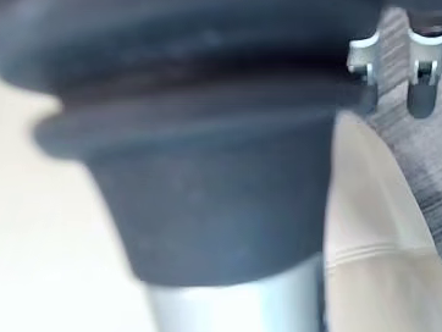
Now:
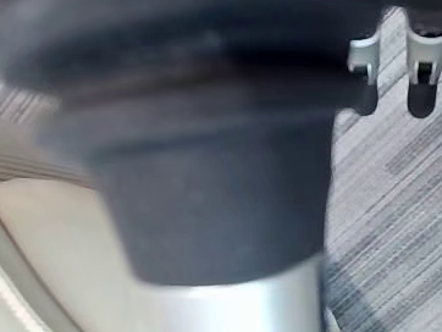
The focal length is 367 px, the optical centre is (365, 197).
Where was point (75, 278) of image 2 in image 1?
hidden
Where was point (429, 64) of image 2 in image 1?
on the gripper
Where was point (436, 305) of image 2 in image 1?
out of view
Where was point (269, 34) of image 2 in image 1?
on the gripper
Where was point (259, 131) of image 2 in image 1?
on the gripper
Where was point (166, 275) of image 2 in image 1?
on the gripper
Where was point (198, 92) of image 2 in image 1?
on the gripper
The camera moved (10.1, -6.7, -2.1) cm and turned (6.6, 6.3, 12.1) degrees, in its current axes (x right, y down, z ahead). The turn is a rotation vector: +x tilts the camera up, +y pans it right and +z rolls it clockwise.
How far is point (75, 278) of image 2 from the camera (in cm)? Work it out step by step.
Match in image 1: hidden, so can't triangulate
Depth ≈ 26.5 cm
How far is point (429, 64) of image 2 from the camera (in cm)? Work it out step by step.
Match in image 1: it moves with the camera, so can't triangulate
Depth ≈ 16.1 cm
